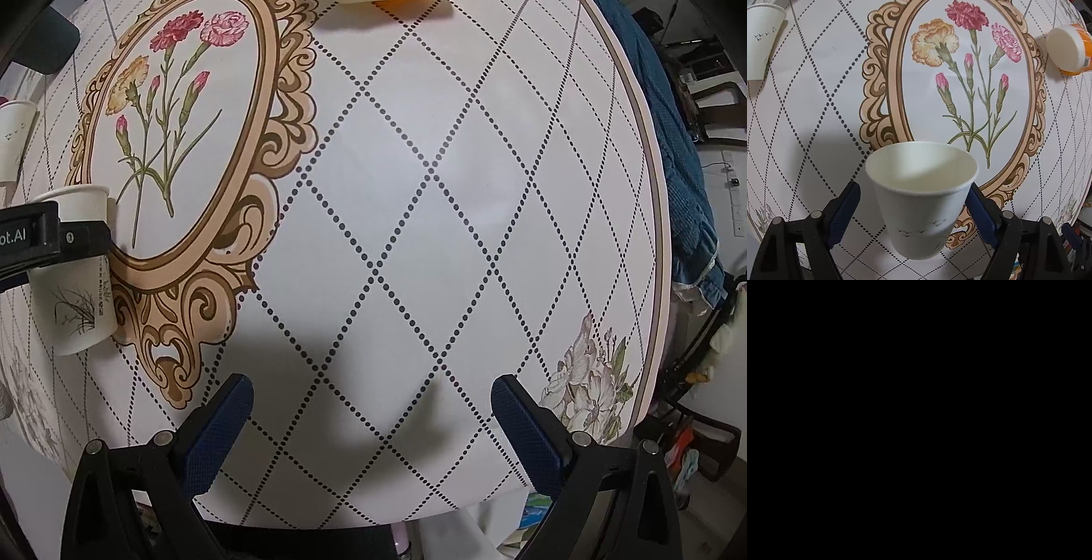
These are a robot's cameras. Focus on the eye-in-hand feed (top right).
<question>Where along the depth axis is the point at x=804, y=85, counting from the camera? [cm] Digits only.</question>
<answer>11.6</answer>
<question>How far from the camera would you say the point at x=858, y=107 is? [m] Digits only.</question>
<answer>0.128</answer>
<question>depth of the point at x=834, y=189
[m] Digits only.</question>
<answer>0.140</answer>
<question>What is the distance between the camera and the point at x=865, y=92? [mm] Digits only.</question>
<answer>126</answer>
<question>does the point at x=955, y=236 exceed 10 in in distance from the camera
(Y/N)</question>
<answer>N</answer>
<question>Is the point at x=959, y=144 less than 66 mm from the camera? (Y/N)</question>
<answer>N</answer>
